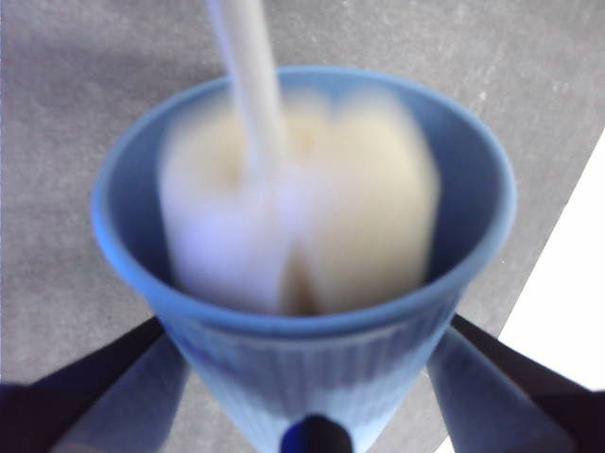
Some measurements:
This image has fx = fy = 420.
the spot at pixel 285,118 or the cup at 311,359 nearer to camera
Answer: That would be the cup at 311,359.
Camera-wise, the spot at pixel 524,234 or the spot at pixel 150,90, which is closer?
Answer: The spot at pixel 150,90, by the look of it.
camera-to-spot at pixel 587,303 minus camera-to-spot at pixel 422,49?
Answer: Around 14 inches deeper.
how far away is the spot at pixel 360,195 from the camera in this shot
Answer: That's 5 inches.
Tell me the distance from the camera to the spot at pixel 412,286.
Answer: I'd estimate 5 inches.
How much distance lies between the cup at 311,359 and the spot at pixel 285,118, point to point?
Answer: I get 3 inches.
